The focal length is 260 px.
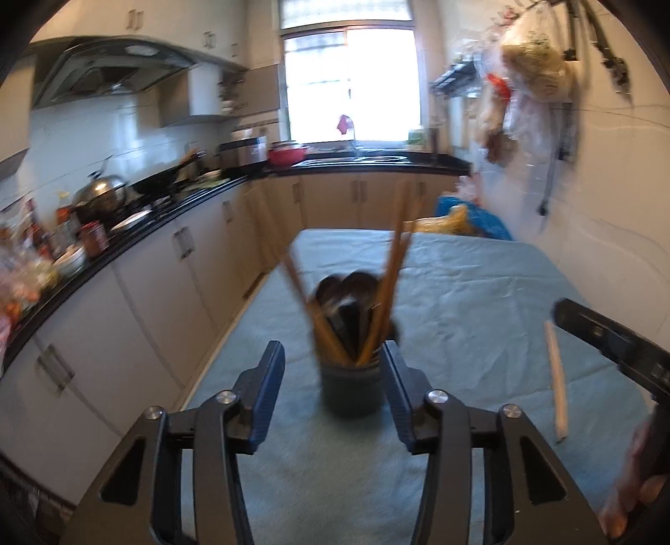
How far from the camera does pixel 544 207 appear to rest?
612 mm

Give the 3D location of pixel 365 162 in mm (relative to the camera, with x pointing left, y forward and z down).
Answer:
(-211, 1510, -755)

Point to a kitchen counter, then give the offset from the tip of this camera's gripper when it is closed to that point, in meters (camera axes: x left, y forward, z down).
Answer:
(144,232), offset (0.713, 0.640, -0.215)

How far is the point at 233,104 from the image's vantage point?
1727 millimetres

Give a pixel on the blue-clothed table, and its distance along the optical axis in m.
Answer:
(481, 293), 0.424 m

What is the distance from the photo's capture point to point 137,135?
1053 mm

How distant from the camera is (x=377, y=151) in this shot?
182.4 centimetres

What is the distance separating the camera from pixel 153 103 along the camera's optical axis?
108.2cm

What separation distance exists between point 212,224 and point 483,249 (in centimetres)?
123.5

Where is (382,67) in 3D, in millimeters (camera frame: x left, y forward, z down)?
(-406, 1544, -1745)

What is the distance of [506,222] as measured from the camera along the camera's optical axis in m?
0.938

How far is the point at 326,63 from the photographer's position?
5.304 ft

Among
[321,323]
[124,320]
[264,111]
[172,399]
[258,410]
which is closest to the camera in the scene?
[258,410]

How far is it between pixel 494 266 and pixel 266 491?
593 mm

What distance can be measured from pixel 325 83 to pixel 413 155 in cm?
98.8

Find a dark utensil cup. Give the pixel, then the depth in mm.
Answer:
(353,390), 213 mm

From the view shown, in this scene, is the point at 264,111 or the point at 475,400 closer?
the point at 475,400

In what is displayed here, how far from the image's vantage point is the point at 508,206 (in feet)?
2.973

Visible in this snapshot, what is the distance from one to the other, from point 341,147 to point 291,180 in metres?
0.712

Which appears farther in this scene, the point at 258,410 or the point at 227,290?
the point at 227,290
